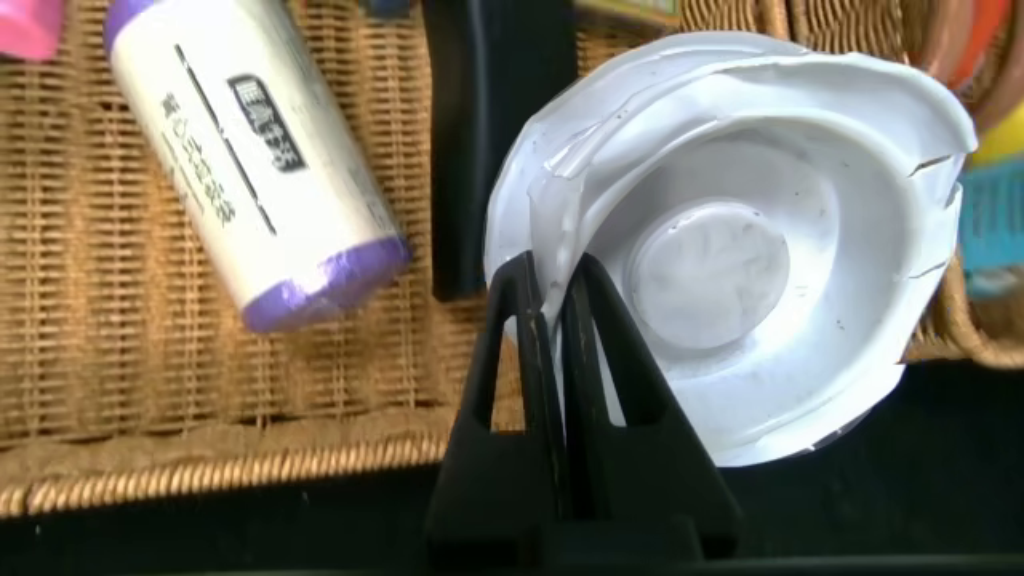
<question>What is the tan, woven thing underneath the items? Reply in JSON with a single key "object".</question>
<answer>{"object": "wicker basket or tray"}</answer>
<question>Depth-wise, which is further back, the white paper bowl @ x=752, y=240 or the purple cap @ x=327, y=285?</question>
<answer>purple cap</answer>
<question>From end to end, how long is the purple cap @ x=327, y=285? Give it in mm. Digits only.</question>
<answer>60</answer>
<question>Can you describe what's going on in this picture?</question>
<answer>A black two-fingered gripper is pinching the rim of a crumpled white bowl-like container. Behind it is a woven wicker surface holding a white and purple cylindrical package with Chinese characters and a long black object. A few colorful items peek in around the edges, and the area along the bottom is dark.</answer>
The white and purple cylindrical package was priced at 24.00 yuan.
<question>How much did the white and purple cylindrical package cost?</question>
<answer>24.00 yuan</answer>
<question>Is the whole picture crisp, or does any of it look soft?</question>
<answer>Somewhat soft and blurry, especially near the edges.</answer>
